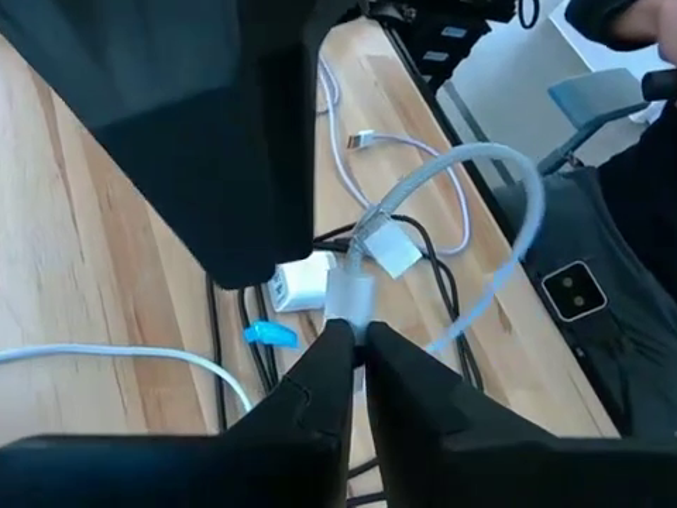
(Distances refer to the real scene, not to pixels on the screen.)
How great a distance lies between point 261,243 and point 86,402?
0.651 feet

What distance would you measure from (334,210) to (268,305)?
106 mm

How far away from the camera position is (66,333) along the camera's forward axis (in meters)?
0.239

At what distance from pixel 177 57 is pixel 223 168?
19 mm

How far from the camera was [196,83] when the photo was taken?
0.230 feet

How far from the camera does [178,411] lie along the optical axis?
246 mm

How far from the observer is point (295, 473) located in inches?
1.35

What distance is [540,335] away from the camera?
15.89 inches

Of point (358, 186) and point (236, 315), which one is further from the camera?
point (358, 186)

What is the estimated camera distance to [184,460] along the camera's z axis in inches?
1.31

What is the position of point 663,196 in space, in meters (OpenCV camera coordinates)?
(0.504, -0.089, 0.729)

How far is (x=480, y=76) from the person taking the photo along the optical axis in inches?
85.94

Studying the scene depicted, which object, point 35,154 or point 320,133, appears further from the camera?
point 320,133

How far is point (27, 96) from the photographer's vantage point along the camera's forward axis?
0.298 metres

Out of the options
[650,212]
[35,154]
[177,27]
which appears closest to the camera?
[177,27]

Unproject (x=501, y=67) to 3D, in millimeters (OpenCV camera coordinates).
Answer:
(808, -930, 2313)

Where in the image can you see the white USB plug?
[354, 294]

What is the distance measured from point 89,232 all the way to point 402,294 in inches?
8.79
